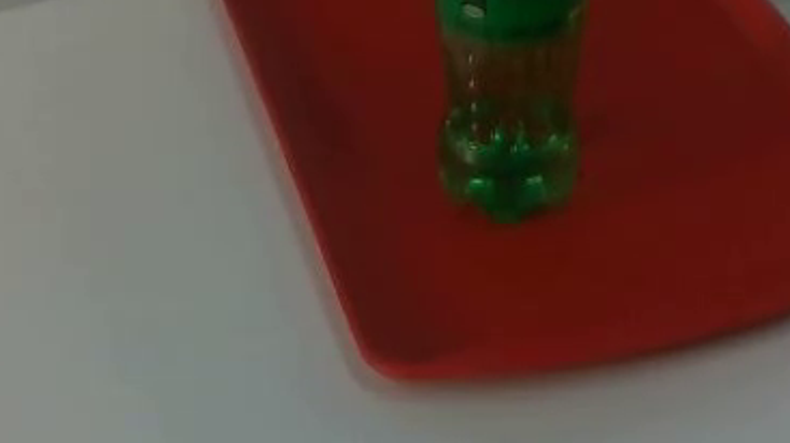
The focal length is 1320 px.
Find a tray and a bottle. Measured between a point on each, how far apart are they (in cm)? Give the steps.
Tray: at (745, 203), depth ~ 58.4 cm
Bottle: at (509, 54), depth ~ 51.8 cm
Offset across the image ~ 11.9 cm
Depth offset = 58.4 - 51.8 = 6.6 cm
Straight-line distance = sqrt(offset across the image**2 + depth offset**2) = sqrt(11.9**2 + 6.6**2) = 13.6 cm
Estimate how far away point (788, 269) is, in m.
0.556
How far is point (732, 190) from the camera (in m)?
0.591
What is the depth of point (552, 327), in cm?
54.3
